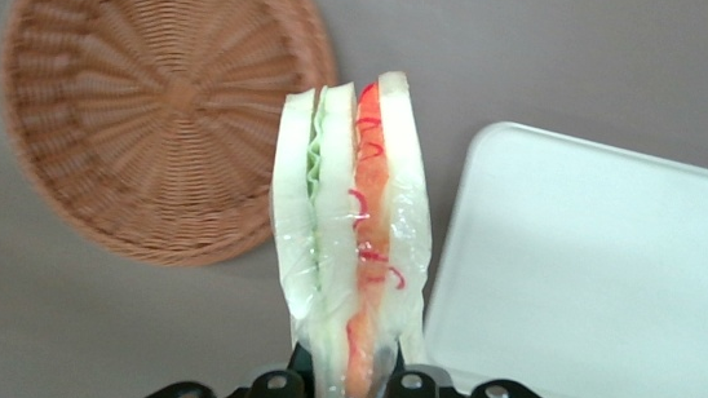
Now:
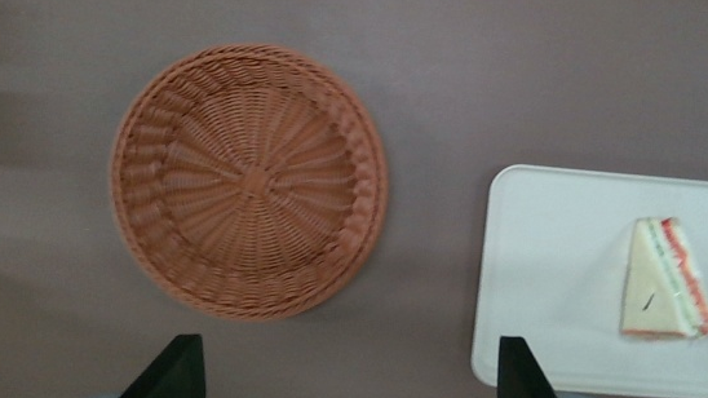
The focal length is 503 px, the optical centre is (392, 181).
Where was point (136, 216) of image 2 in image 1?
[30, 117]
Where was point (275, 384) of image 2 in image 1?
[186, 340]
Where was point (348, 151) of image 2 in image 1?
[298, 75]
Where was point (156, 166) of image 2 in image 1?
[67, 60]
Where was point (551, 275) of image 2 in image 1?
[531, 267]
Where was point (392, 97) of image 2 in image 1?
[365, 14]
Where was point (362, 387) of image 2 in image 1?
[285, 360]
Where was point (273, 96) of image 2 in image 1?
out of view
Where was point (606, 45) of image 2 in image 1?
out of view
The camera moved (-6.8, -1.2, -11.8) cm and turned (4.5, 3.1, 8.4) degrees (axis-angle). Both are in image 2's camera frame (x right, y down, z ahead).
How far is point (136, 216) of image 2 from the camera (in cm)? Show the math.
In image 1: (30, 117)
Lens distortion: small
Corrected for the turn = (30, 117) rotated by (-4.5, -3.1, -8.4) degrees = (-15, 212)
Parallax in x = -15 − 136 = -151 px
Pixels from centre = -15 − 392 = -407 px
Depth = (focal length × move right − pixels from centre × move ahead) ÷ parallax = (503 × (-6.8) − (-407) × (-11.8)) ÷ (-151) = (-3420.4 − 4802.6) ÷ (-151) = -8223 ÷ (-151) = 54.5 cm
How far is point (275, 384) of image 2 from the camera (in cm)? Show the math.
In image 1: (186, 340)
Lens distortion: small
Corrected for the turn = (186, 340) rotated by (-4.5, -3.1, -8.4) degrees = (177, 421)
Parallax in x = 177 − 275 = -98 px
Pixels from centre = 177 − 392 = -215 px
Depth = (focal length × move right − pixels from centre × move ahead) ÷ parallax = (503 × (-6.8) − (-215) × (-11.8)) ÷ (-98) = (-3420.4 − 2537) ÷ (-98) = -5957.4 ÷ (-98) = 60.8 cm
